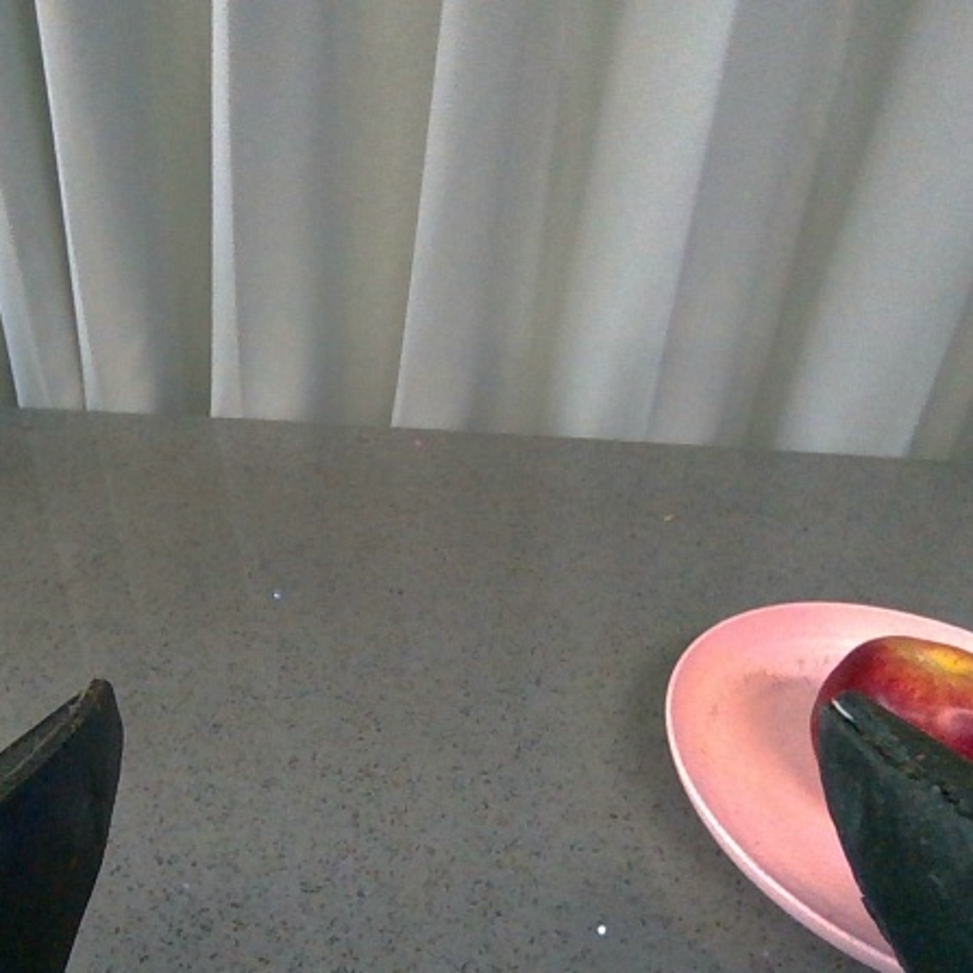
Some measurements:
Q: Rotating the image by a full turn, which half holds the apple, right or left?
A: right
Q: Which edge of the image, right or left, is the apple closer to than the gripper is?
A: right
